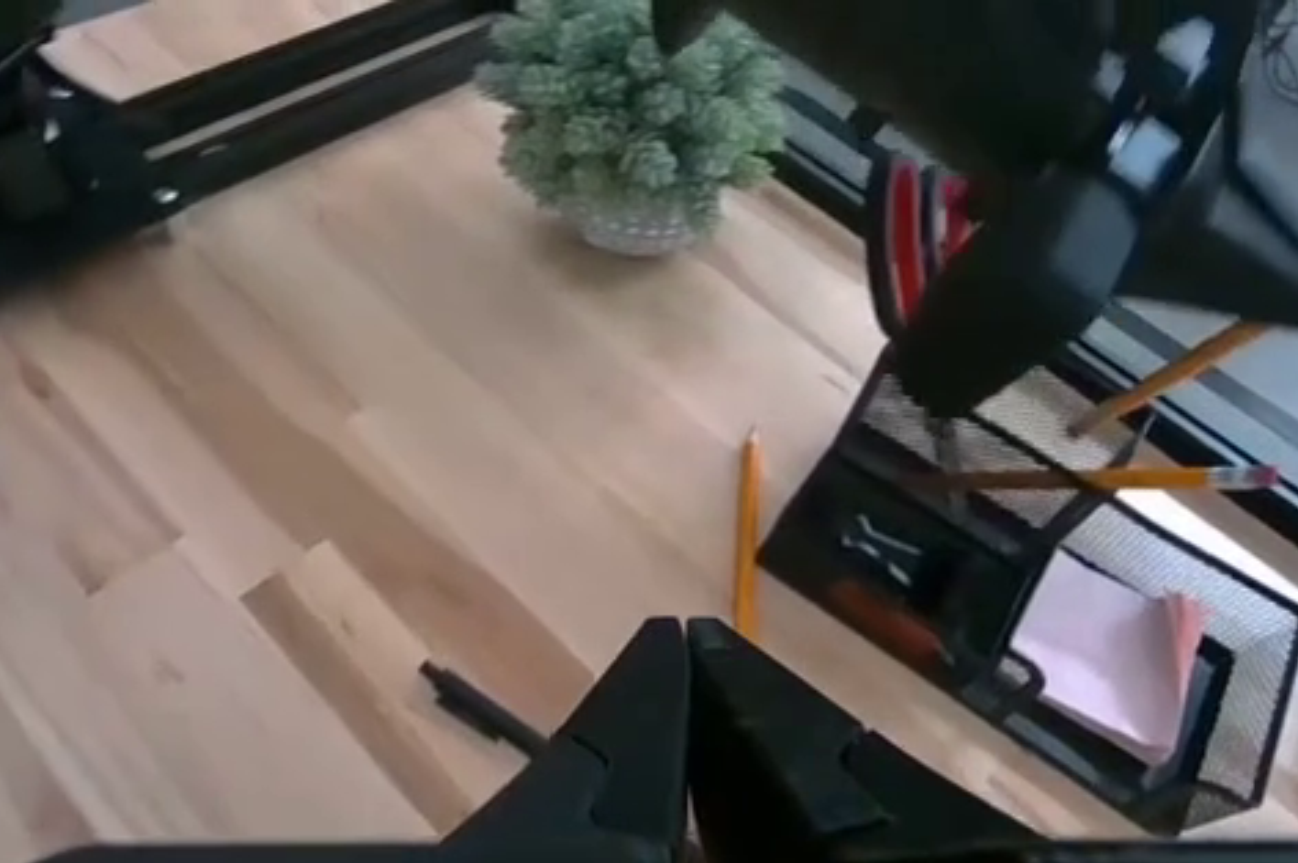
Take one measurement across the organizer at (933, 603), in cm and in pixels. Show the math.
Real size ≈ 22.5 cm
Edges: (842, 426), (1279, 727)
Apparent size = √((1279 - 842)² + (727 - 426)²) = 531 px
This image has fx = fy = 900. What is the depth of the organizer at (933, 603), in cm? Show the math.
Depth = focal length × real size / apparent size = 900 × 22.5 / 531 = 38.1 cm
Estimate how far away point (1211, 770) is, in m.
0.37
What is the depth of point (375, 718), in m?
0.35
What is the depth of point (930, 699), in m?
0.39
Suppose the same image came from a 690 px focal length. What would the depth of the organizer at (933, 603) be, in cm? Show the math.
Depth = focal length × real size / apparent size = 690 × 22.5 / 531 = 29.2 cm
